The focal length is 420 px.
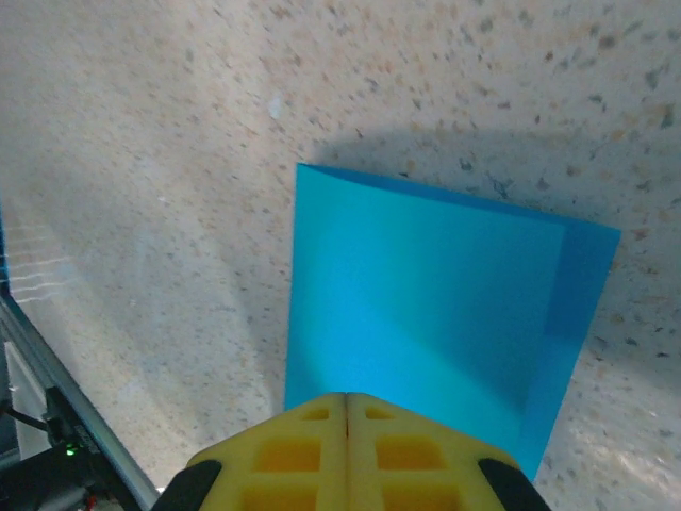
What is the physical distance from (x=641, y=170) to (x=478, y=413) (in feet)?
0.229

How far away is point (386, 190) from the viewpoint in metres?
0.120

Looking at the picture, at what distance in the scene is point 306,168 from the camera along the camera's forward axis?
0.138 m

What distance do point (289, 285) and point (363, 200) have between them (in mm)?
62

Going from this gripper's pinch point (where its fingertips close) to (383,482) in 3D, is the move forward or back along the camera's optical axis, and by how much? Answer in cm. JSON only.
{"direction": "back", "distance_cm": 3.4}

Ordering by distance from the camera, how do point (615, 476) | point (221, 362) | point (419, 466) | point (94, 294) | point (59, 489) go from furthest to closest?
point (59, 489) → point (94, 294) → point (221, 362) → point (615, 476) → point (419, 466)

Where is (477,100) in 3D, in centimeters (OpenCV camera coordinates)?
(3.6, -4.3, 11.1)

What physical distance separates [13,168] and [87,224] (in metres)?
0.192

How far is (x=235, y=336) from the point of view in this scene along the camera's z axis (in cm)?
20.5

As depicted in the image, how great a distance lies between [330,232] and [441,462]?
85 mm

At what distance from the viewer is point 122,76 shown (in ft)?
0.774

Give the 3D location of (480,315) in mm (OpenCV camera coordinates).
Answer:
(35, 14, 104)

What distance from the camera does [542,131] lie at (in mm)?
102

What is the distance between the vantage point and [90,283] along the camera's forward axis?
32.6 centimetres

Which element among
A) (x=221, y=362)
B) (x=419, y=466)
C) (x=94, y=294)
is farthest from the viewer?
(x=94, y=294)

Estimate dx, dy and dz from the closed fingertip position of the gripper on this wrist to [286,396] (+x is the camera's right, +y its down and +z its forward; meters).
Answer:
(-0.024, 0.021, 0.077)

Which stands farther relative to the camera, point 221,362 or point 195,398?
point 195,398

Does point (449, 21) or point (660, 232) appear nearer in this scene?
point (660, 232)

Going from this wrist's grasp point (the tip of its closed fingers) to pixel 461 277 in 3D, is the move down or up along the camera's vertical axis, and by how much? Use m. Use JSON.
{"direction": "up", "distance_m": 0.030}

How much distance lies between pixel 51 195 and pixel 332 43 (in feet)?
1.069

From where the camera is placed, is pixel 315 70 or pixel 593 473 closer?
pixel 593 473

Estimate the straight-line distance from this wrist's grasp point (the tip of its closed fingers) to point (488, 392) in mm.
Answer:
38

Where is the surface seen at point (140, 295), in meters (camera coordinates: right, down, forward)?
(-0.130, 0.023, 0.268)

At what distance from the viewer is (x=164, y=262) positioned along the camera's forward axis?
240mm

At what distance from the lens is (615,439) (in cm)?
10.3

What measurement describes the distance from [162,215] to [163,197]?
11 millimetres

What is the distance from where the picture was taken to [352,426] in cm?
7.4
